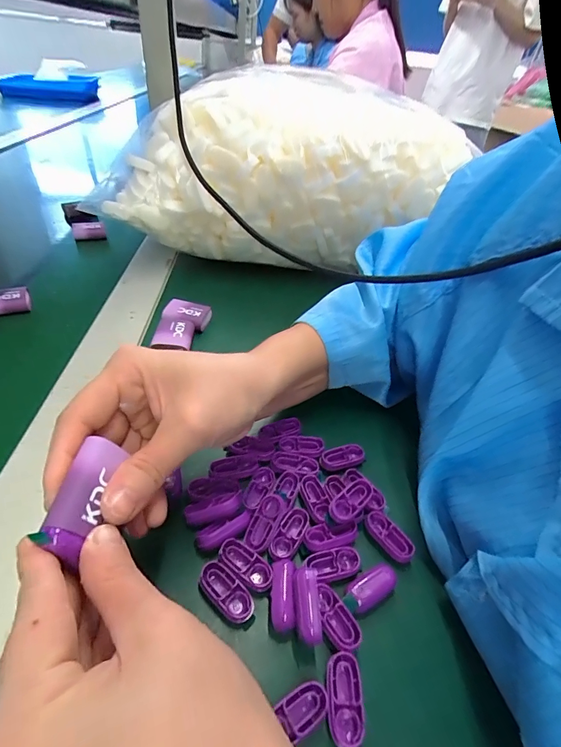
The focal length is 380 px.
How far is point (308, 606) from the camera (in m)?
0.190
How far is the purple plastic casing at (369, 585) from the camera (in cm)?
21.4
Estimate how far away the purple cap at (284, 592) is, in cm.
20.3
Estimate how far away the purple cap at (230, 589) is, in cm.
20.4
